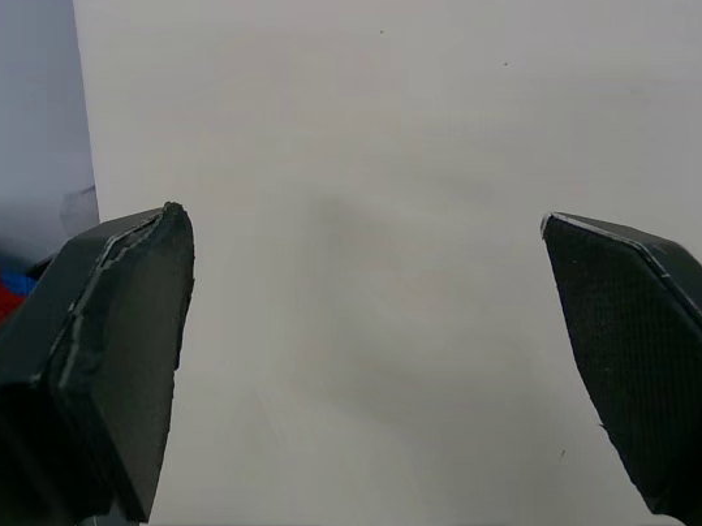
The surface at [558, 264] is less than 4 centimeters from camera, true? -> No
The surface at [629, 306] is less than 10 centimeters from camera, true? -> Yes
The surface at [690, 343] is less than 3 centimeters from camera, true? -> No
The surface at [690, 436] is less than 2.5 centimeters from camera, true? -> No
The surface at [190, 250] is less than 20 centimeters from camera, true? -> Yes
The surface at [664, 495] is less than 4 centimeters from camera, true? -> No
